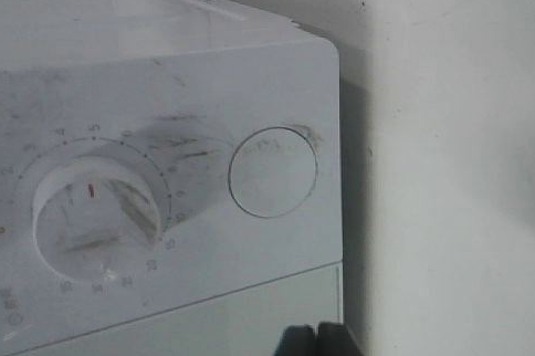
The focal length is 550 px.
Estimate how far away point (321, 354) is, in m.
0.101
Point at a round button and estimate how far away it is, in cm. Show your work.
Location: (274, 174)
Edges: (273, 127), (273, 217)
Size in the image = 217 − 127 = 90 px
Physical size ≈ 3.5 cm
Distance from the camera = focal length × physical size / size in the image = 550 × 3.5 / 90 = 21.4 cm
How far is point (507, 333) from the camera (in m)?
0.173
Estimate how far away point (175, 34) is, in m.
0.207
